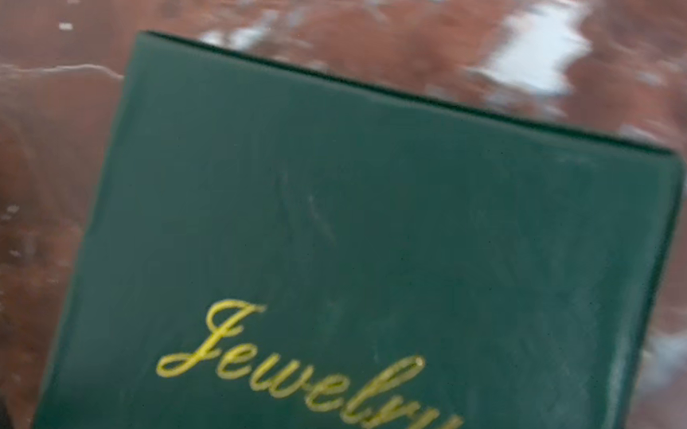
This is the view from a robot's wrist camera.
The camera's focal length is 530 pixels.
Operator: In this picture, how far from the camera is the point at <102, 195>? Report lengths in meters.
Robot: Roughly 0.085 meters from the viewpoint.
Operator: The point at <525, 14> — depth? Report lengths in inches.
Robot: 4.3 inches from the camera.
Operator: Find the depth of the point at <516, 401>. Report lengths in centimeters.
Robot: Around 7.7 centimeters.
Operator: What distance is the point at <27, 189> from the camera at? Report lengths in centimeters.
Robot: Maybe 13.0 centimeters.
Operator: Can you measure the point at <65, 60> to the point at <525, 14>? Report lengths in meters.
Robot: Best guess: 0.110 meters.
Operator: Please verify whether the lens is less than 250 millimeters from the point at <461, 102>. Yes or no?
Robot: yes
